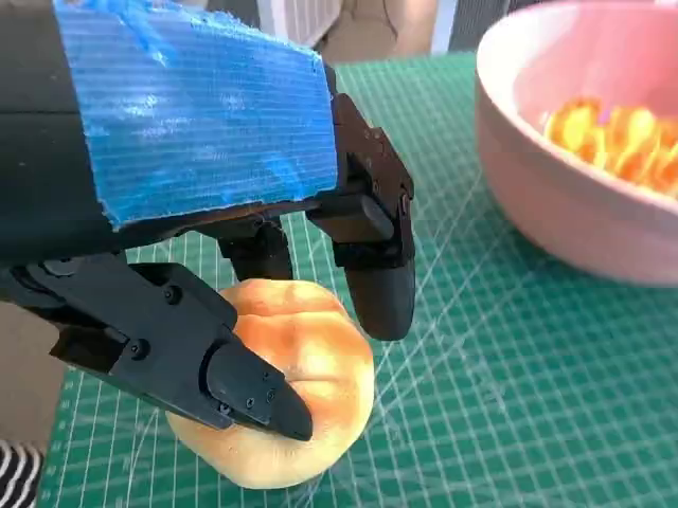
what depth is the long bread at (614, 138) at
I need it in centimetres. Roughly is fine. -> 24cm.
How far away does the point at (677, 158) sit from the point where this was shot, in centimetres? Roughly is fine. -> 23cm.
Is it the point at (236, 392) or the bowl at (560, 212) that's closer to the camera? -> The point at (236, 392).
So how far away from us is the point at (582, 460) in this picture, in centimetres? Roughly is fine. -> 18cm.
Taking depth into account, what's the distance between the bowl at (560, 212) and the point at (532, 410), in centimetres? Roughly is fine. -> 9cm.
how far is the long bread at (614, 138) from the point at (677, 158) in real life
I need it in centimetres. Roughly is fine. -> 3cm.
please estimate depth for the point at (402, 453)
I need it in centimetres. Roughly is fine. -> 18cm.
